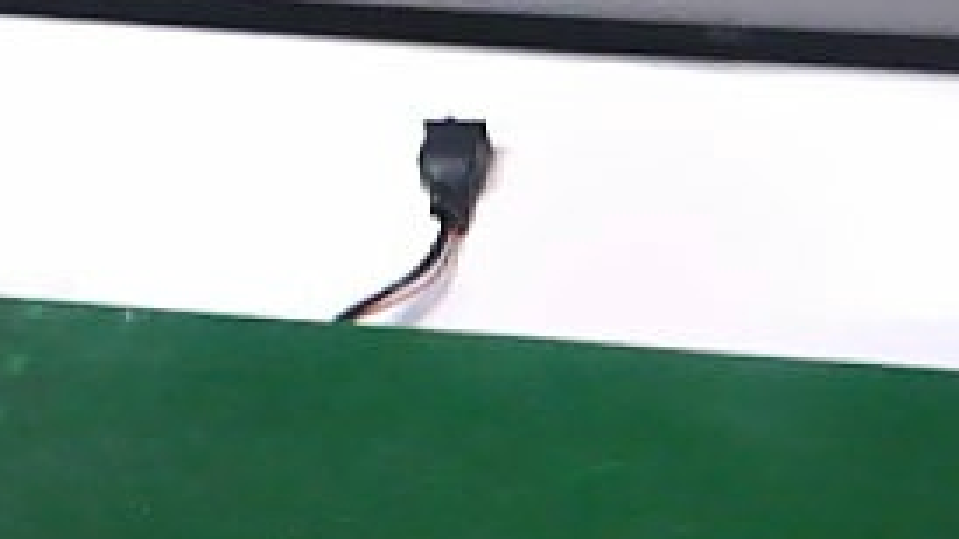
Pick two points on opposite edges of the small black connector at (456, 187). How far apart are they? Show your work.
Physical size ~ 3.5 cm
Edges: (456, 120), (456, 229)
Size in pixels = 229 - 120 = 109 px
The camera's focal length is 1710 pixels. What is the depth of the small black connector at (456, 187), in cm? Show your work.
Depth = focal length * physical size / size in pixels = 1710 * 3.5 / 109 = 54.9 cm
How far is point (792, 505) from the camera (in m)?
0.36
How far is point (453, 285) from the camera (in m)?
0.51
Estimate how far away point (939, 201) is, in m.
0.51
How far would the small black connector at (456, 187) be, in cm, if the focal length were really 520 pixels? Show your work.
Depth = focal length * physical size / size in pixels = 520 * 3.5 / 109 = 16.7 cm
